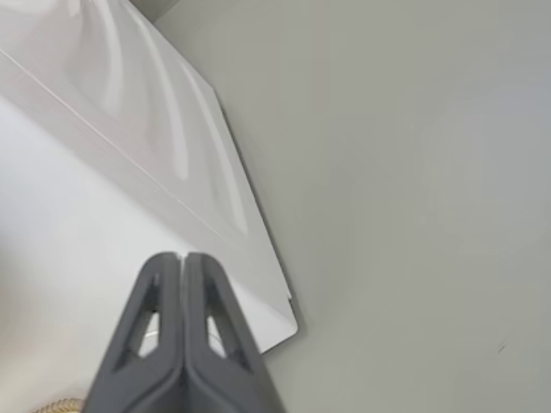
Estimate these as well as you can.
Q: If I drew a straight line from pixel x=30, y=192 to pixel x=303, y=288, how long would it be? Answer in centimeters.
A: approx 30.0cm
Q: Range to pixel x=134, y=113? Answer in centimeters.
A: Depth: 52.1cm.
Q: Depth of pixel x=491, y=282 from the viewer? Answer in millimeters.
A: Maybe 522mm.
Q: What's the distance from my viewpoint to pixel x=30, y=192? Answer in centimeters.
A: About 39.6cm from the camera.
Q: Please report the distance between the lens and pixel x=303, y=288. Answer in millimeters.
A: 619mm from the camera.
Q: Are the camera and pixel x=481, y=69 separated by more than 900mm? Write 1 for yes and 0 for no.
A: 0
